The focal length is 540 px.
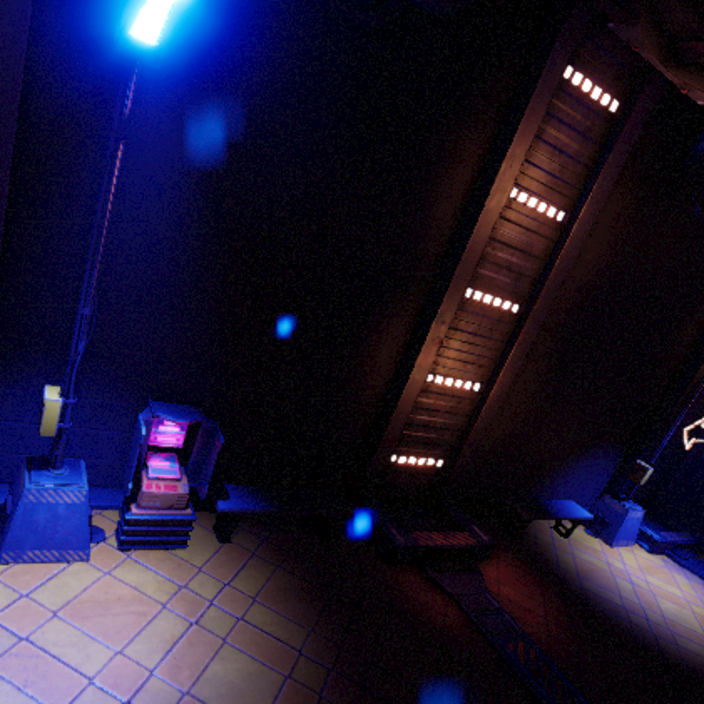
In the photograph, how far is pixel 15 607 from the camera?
5476 millimetres

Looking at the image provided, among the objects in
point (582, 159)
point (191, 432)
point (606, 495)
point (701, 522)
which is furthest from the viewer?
point (701, 522)

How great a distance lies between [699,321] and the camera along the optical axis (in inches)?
540

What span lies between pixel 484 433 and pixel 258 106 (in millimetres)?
7300

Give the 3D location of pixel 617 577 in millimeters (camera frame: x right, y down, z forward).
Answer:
(5850, 5039, 11762)

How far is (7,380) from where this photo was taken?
22.0 ft

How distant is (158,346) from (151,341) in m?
0.12

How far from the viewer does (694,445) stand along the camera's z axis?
50.7 ft

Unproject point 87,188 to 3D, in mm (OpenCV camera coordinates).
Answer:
(-3160, -1917, 6420)

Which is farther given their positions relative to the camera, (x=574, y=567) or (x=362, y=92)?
(x=574, y=567)

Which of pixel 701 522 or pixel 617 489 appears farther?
pixel 701 522

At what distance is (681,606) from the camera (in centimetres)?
1159

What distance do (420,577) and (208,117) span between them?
302 inches

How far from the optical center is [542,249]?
396 inches

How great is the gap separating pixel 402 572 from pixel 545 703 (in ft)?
9.10

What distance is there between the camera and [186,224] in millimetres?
7114

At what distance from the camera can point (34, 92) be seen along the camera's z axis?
5.88m

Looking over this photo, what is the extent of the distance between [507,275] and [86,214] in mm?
6850

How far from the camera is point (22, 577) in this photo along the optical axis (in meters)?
5.89

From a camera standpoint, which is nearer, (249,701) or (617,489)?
(249,701)

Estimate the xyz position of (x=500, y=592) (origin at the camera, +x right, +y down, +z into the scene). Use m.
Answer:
(2.67, 4.38, 9.44)

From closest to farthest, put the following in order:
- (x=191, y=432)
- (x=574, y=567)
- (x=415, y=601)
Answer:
(x=191, y=432), (x=415, y=601), (x=574, y=567)

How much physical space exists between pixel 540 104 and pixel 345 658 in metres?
8.33
